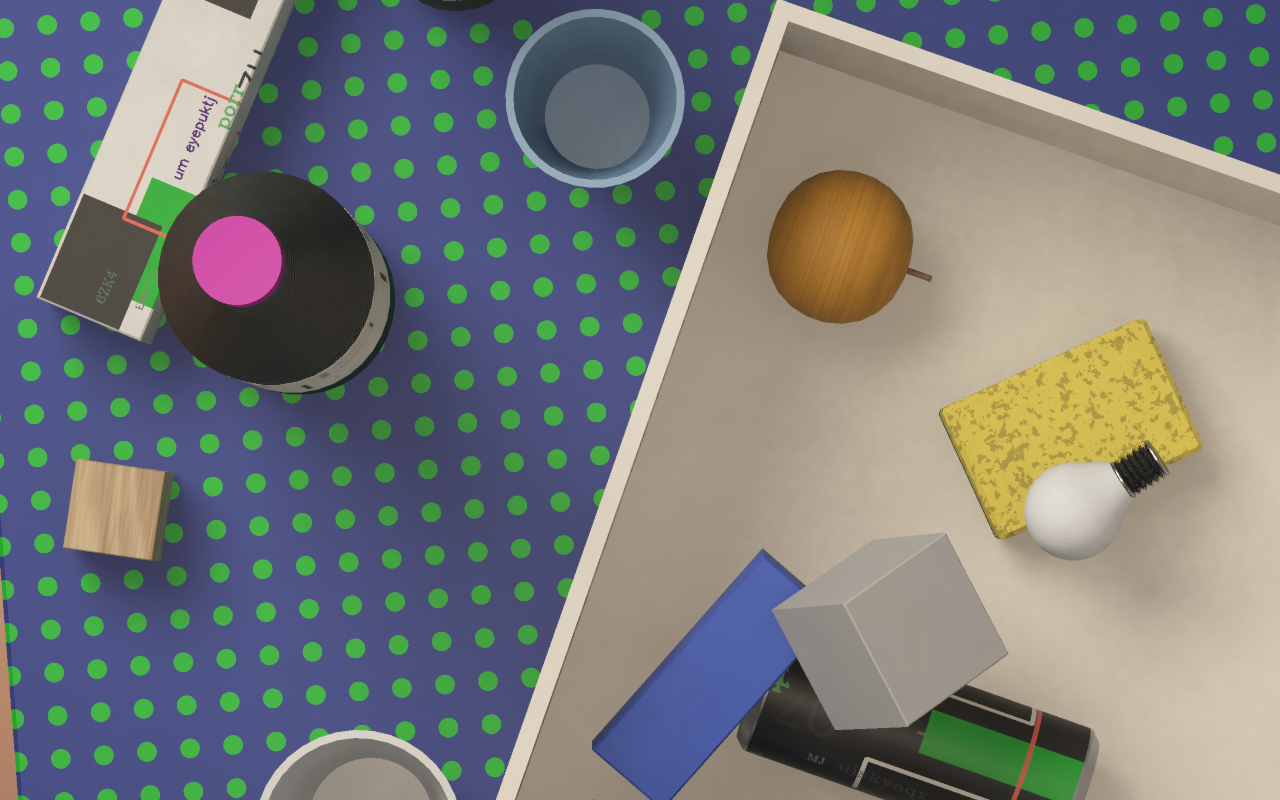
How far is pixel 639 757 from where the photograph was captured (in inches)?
74.29

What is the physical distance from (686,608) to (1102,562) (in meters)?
0.166

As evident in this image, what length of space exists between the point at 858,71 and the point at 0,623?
861 millimetres

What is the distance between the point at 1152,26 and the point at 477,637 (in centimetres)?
36.2

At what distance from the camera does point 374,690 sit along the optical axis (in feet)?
6.429

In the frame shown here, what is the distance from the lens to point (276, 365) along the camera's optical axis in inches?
69.47

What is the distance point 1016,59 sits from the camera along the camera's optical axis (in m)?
1.965

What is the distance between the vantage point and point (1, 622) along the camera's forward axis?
264.2cm

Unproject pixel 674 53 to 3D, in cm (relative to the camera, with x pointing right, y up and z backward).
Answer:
(1.4, 13.8, -196.5)

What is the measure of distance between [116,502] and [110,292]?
0.082m

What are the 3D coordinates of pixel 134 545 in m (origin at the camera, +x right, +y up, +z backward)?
(-0.197, -0.057, -1.926)

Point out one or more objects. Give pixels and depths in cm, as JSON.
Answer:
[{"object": "sponge", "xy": [1068, 419], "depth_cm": 193.1}, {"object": "block", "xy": [703, 684], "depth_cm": 188.4}]

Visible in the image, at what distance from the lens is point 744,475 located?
195.8 cm

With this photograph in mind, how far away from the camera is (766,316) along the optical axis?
1960mm

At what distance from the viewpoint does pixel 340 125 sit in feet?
6.446
